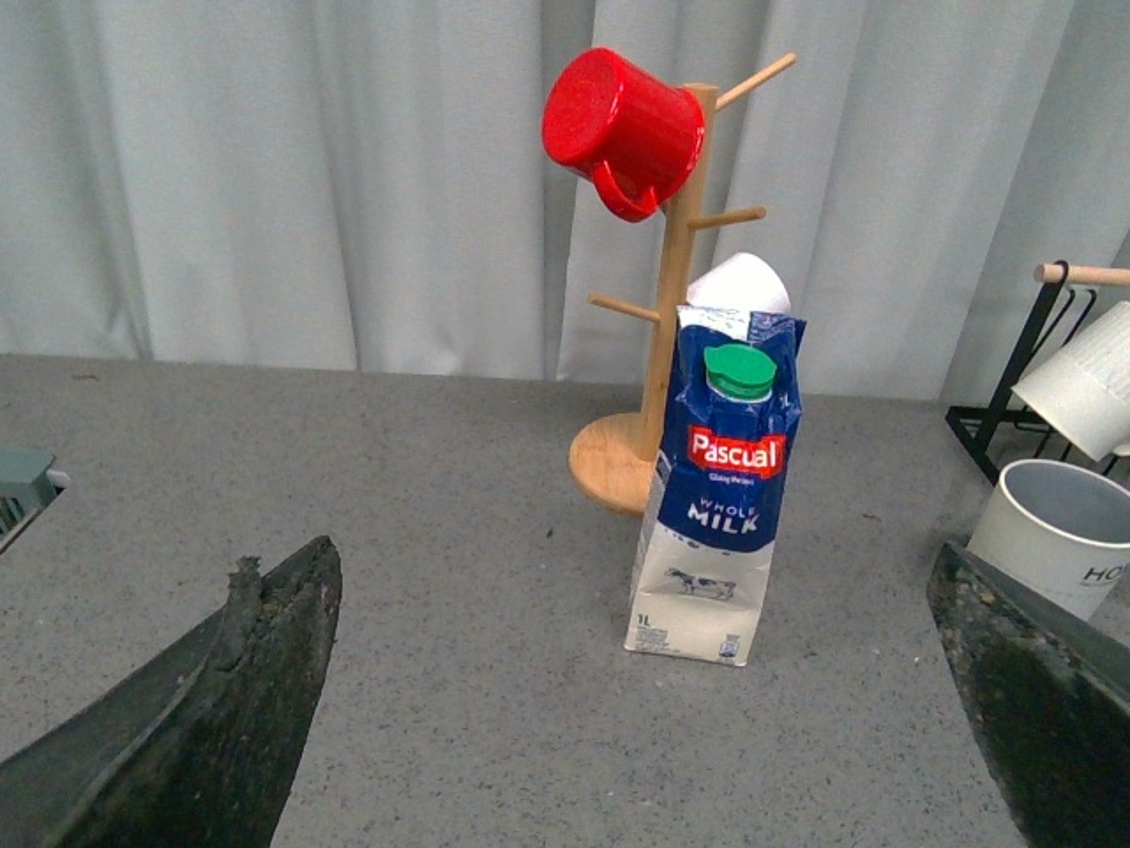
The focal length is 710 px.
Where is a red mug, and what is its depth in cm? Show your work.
Pixel: (622, 128)
Edge pixels: (562, 74), (684, 181)
Size in the image = √((684 - 562)² + (181 - 74)²) = 162 px
Physical size ≈ 9.2 cm
Depth = focal length × physical size / size in the image = 710 × 9.2 / 162 = 40.3 cm
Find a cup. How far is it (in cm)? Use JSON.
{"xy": [1077, 546], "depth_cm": 39.4}
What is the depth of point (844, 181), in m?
0.601
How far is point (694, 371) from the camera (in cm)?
33.6
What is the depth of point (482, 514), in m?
0.529
